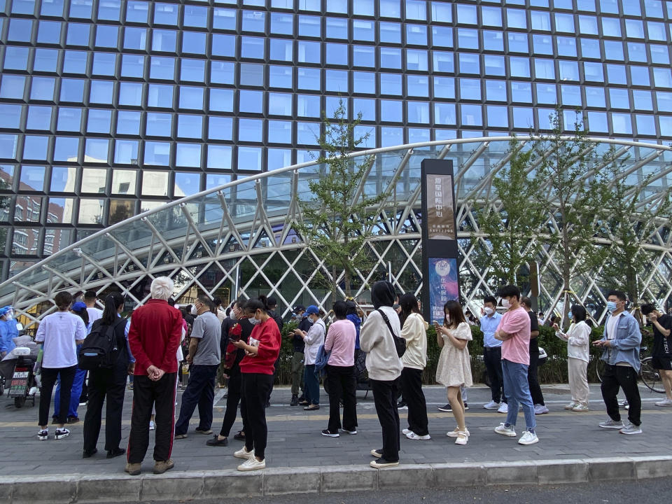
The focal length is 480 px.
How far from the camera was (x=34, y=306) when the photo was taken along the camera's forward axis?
21953mm

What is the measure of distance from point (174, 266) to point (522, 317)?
18870 millimetres

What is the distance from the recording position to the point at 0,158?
25.4 m

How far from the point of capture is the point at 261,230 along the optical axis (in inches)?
907

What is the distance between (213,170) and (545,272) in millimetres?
19081

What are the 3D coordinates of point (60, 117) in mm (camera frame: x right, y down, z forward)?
(-15011, -7343, 26062)

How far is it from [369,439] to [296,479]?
1860 millimetres

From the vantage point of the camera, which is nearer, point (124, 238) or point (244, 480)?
point (244, 480)

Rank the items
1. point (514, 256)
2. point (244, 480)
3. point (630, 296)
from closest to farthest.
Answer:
point (244, 480), point (514, 256), point (630, 296)

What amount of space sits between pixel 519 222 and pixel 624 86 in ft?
67.0

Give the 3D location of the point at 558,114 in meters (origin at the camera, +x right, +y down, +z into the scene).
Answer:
(8.23, -5.10, 17.72)

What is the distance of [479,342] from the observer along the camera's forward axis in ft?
37.7

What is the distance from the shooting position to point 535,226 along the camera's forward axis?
17406 mm

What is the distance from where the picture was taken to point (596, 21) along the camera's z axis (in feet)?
105

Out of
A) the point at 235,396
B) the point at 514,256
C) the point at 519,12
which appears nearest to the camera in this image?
the point at 235,396

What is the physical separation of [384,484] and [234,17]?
2970cm

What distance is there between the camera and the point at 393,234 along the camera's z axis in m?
24.6

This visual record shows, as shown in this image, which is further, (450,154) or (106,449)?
(450,154)

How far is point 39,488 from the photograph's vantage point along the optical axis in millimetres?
4461

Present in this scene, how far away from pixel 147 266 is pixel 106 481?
712 inches

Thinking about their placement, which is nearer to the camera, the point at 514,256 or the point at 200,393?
the point at 200,393

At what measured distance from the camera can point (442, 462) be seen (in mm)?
5102

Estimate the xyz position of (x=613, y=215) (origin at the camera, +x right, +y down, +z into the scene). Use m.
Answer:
(11.88, -1.54, 20.47)
